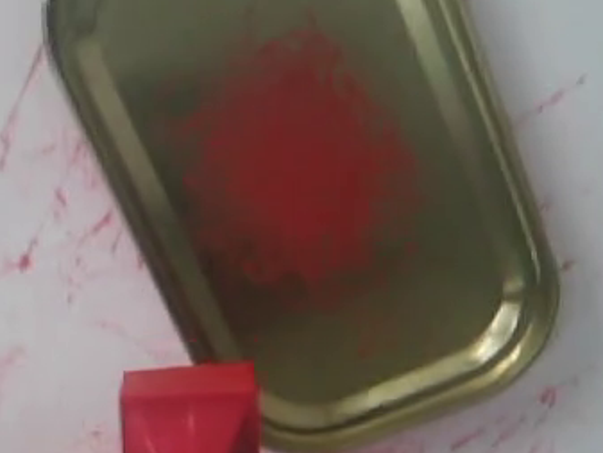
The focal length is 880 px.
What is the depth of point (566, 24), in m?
0.196
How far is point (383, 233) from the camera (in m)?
0.205
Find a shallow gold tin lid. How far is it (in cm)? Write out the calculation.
Location: (297, 131)
Edge pixels: (135, 234), (496, 106)
Size in pixels = √((496 − 135)² + (234 − 106)²) = 383 px
True size ≈ 8.5 cm
Distance = focal length × true size ÷ size in pixels = 880 × 8.5 ÷ 383 = 19.5 cm
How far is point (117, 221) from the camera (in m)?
0.207
